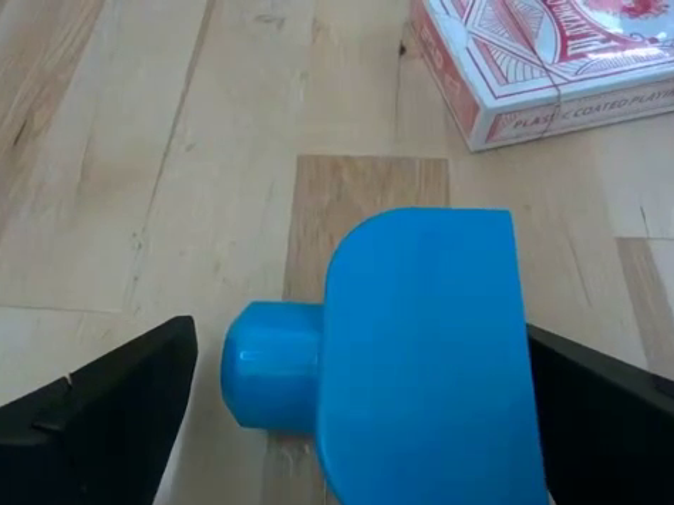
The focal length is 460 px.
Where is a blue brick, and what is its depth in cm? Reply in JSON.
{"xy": [420, 354], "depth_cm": 8.2}
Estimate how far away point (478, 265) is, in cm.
9.0
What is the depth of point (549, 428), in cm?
8.6
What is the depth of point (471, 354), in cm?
8.2
